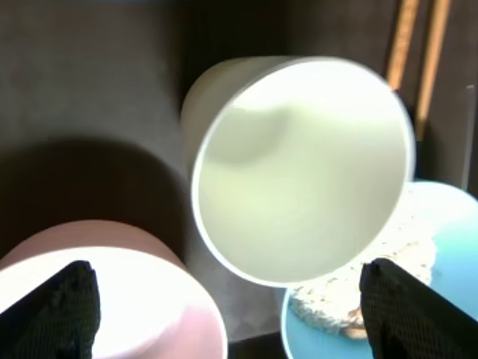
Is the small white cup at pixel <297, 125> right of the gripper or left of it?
That's right.
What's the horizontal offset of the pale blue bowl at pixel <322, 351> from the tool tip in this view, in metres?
Probably 0.052m to the right.
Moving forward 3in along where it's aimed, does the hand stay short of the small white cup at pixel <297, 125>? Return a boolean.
True
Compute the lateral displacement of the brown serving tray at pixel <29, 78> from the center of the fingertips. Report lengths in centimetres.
From here, 8.4cm to the left.
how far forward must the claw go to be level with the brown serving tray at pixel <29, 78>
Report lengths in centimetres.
About 10.9cm along the axis.
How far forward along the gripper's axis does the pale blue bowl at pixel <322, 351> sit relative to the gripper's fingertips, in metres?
0.090m from the fingertips.
